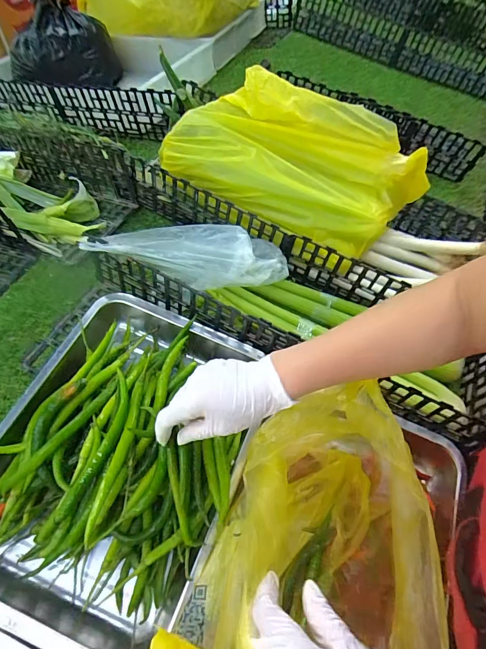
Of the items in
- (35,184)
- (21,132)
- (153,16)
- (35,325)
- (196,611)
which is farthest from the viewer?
(153,16)

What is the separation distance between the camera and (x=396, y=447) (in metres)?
0.43

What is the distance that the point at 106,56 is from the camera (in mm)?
1067

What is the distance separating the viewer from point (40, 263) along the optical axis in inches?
25.32

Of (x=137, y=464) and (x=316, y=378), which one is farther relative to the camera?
(x=137, y=464)

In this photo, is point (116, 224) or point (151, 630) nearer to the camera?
point (151, 630)

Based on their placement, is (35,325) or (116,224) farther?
(116,224)

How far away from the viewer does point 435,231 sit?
775mm

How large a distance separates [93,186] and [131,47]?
627mm

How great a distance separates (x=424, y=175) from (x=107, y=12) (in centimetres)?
104.9

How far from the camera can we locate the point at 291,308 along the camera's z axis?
621 mm

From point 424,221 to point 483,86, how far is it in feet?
2.83

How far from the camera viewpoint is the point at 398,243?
2.522 ft

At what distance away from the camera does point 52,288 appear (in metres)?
0.61

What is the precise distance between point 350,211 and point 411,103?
2.874 feet

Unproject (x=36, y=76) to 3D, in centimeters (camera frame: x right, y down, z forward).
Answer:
(-56.5, -67.9, 102.6)

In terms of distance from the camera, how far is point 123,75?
117.4 centimetres

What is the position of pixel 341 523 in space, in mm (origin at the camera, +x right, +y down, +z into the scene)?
(117, 235, 445)

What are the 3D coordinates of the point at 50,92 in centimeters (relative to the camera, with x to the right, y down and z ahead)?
(-45.0, -54.1, 87.5)

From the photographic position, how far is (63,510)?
39.4 centimetres

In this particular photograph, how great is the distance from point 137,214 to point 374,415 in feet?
1.81

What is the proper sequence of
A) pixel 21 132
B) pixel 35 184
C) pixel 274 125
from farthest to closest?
pixel 35 184, pixel 21 132, pixel 274 125

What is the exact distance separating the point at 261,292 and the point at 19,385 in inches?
14.99
